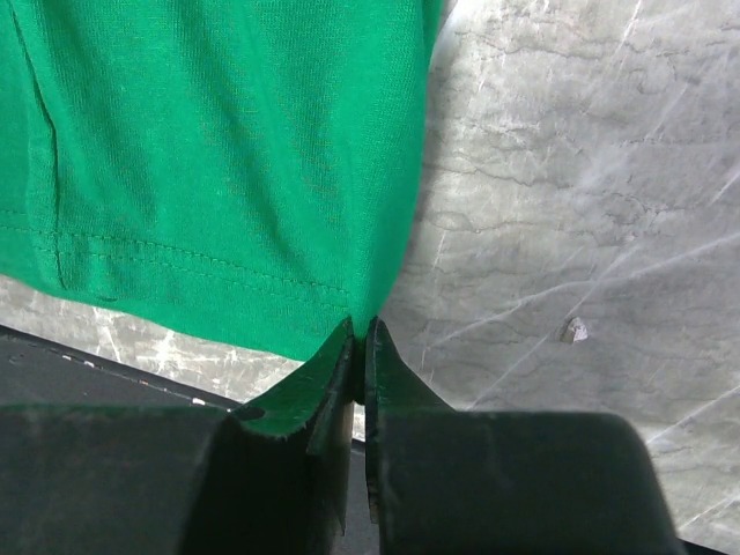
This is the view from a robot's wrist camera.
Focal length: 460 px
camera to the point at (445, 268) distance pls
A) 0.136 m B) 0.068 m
A
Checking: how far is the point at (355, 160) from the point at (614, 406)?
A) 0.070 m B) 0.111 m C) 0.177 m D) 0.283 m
B
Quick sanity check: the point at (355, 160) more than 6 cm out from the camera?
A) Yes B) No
A
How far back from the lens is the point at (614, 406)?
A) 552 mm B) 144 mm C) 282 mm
B
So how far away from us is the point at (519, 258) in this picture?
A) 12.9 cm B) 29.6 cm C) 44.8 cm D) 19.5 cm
A
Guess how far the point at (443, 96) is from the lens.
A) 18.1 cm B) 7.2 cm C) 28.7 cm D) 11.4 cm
D
